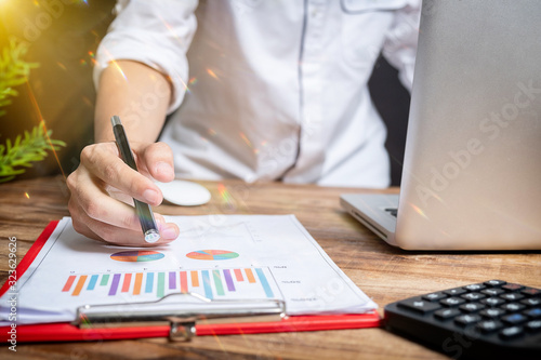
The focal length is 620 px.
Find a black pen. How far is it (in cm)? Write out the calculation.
Position in the image: (131, 162)
Edges: (114, 116), (154, 241)
Size in the image = √((154 − 114)² + (241 − 116)²) = 131 px
Actual size ≈ 10.2 cm
Distance = focal length × actual size ÷ size in the image = 620 × 10.2 ÷ 131 = 48.3 cm
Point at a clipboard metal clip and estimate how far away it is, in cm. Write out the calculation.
Position in the image: (180, 312)
Edges: (76, 317), (284, 310)
Size in the image = √((284 − 76)² + (317 − 310)²) = 208 px
Actual size ≈ 12.9 cm
Distance = focal length × actual size ÷ size in the image = 620 × 12.9 ÷ 208 = 38.5 cm
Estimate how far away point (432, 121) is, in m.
0.486
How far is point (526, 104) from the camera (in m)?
0.497
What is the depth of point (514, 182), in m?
0.508
